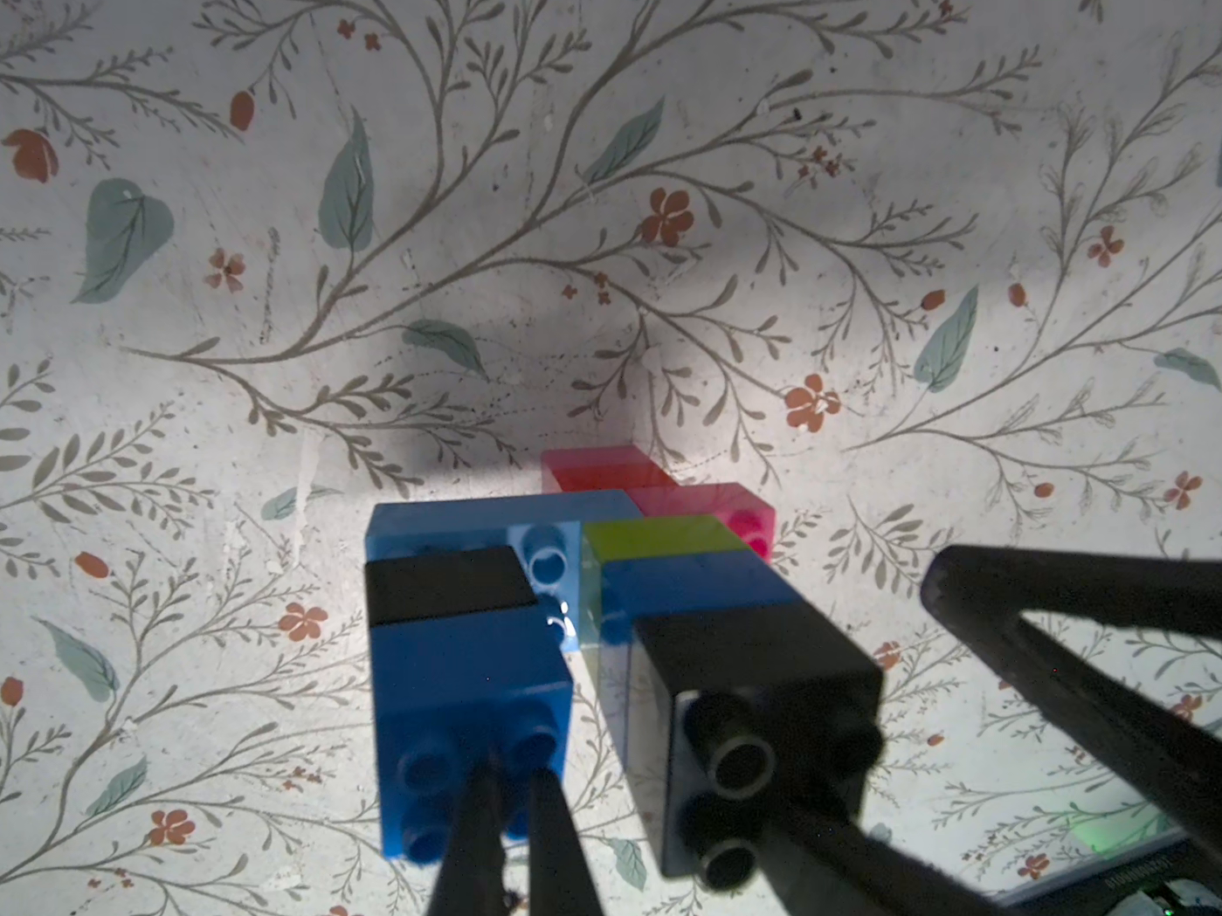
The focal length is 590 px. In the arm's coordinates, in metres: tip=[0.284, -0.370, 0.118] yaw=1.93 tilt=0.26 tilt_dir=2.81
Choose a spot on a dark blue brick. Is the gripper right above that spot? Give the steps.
Dark blue brick: at (472, 696)
Spot straight below the gripper: (477, 546)
Offset right in the image: about -0.008 m
Offset up in the image: about 0.020 m (as if seen from straight overhead; perspective puts the point's pixel below the landing spot)
Image right, in the arm's axes = (cos(yaw), sin(yaw)) = (cos(1.93), sin(1.93)) = (-0.352, 0.936)
Image up, in the arm's axes = (-sin(yaw), cos(yaw)) = (-0.936, -0.352)
Move = offset right * image right + offset up * image up = -0.008 * (-0.352, 0.936) + 0.020 * (-0.936, -0.352) = (-0.016, -0.015) m
Target = tip + move = (0.284, -0.370) + (-0.016, -0.015) = (0.268, -0.385) m
Length of the move = sqrt((-0.016)^2 + (-0.015)^2) = 0.022 m
Lined up (within 0.02 m)? 0.022 >= 0.02, so no
